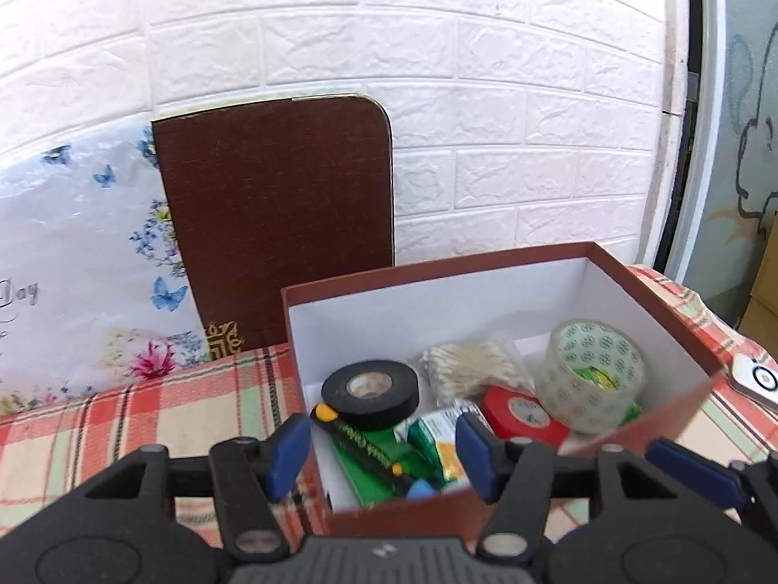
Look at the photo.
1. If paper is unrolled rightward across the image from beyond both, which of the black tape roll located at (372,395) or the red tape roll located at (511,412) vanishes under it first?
The black tape roll
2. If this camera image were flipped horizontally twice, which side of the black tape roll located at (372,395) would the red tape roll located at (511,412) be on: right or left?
Right
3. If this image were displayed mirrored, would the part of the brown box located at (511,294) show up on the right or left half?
Left
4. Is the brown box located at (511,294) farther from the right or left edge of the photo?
Left
